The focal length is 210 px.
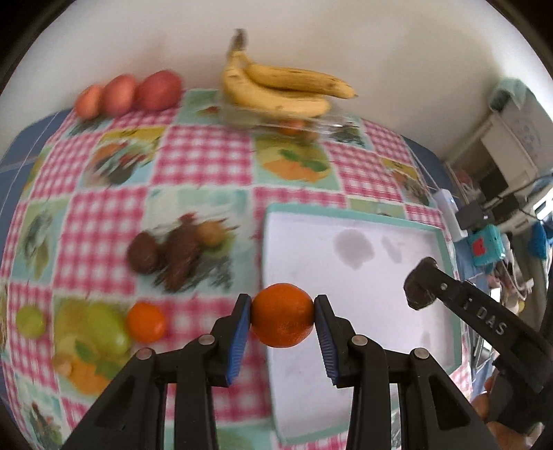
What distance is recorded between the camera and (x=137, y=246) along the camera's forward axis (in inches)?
6.32

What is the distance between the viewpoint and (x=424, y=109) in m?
0.365

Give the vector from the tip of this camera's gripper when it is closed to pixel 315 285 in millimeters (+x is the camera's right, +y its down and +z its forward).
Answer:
(37, 9, 87)

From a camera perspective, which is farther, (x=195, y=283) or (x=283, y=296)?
(x=195, y=283)

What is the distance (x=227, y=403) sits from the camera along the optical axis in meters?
0.151

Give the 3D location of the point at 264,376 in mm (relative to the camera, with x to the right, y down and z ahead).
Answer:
(-15, 125, 171)

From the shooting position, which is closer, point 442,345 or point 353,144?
point 442,345

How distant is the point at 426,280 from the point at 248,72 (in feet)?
1.067

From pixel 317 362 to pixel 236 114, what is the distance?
307 millimetres

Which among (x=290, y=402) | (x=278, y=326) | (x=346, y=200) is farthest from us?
(x=346, y=200)

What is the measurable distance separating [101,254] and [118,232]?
0.032 meters

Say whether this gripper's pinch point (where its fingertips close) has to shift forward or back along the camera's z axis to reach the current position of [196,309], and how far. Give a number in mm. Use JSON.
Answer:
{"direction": "forward", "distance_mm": 49}

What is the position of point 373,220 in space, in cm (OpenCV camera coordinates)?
(11.8, -2.9, 25.0)

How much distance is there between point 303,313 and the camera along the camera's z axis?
106 mm

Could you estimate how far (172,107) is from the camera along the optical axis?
0.276 metres

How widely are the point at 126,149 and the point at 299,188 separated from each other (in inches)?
9.76

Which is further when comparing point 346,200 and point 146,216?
point 346,200

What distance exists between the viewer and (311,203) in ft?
0.831

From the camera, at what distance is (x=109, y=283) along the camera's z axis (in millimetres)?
160

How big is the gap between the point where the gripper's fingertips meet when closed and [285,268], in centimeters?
8.6

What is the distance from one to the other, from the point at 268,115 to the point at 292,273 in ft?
0.658

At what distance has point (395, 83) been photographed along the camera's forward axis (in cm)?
31.5

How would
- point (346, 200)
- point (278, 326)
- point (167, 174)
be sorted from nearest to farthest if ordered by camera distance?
point (278, 326)
point (167, 174)
point (346, 200)

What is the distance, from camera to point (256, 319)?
0.354ft

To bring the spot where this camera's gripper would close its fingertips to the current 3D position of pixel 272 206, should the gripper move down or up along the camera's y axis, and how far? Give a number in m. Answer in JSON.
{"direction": "up", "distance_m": 0.072}

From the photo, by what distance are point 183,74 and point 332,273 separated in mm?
432

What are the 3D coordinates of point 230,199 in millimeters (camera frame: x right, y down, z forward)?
(-56, -49, 230)
